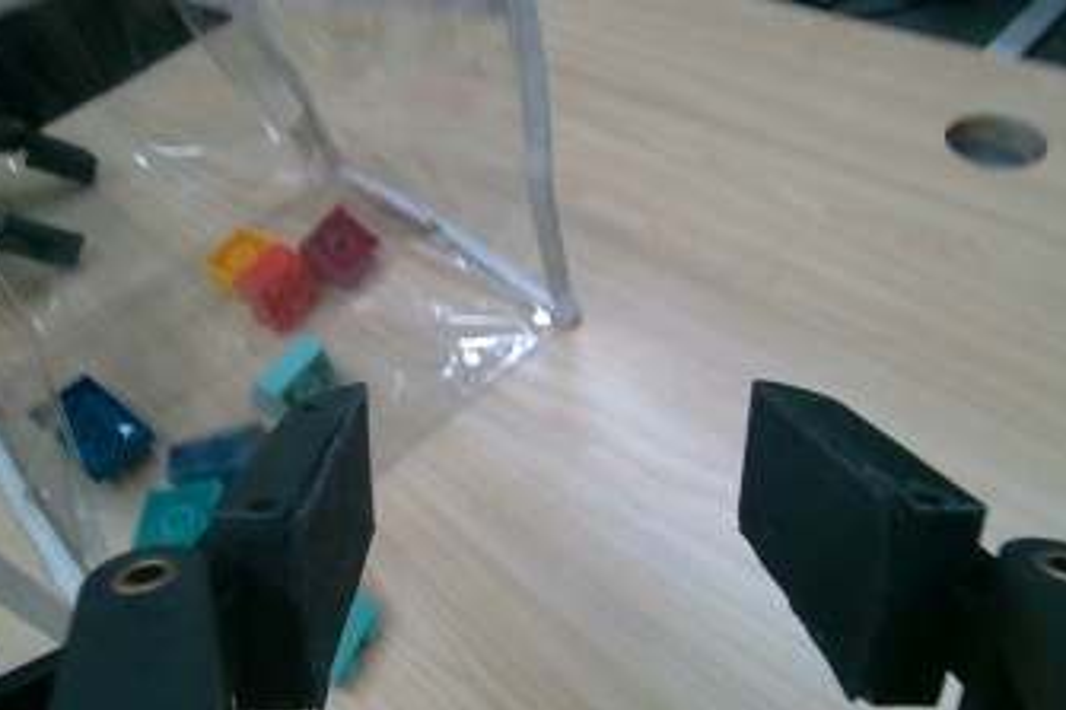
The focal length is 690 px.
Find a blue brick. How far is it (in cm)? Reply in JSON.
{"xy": [300, 374], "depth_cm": 30.5}
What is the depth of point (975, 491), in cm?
26.5
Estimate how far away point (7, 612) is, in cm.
28.3
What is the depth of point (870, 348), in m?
0.31
